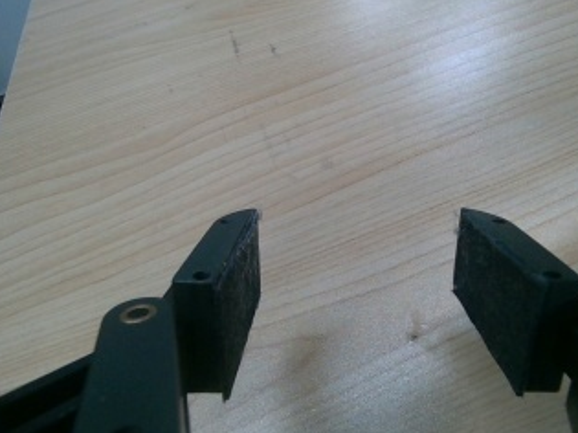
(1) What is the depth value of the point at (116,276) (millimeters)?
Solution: The camera is 163mm from the point at (116,276).
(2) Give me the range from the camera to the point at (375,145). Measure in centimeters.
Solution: Estimated at 17.3cm.
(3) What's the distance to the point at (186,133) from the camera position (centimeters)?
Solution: About 20.7cm.
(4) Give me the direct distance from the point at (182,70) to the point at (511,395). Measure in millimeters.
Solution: About 231mm.
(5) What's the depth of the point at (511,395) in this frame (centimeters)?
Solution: Roughly 10.6cm.
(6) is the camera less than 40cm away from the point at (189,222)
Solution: Yes.
